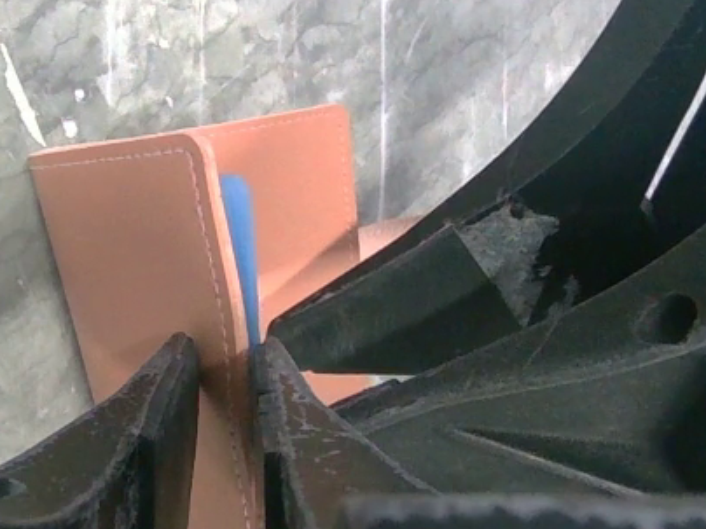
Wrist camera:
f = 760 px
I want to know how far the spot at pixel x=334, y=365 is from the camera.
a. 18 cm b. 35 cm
a.
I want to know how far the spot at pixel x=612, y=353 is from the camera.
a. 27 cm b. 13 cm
b.
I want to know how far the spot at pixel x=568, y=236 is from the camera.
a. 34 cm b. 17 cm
b.
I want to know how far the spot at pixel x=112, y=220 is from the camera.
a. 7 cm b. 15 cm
b.
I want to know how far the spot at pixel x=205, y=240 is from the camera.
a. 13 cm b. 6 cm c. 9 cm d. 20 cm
a.
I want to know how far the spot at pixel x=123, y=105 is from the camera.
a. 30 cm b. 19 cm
b.
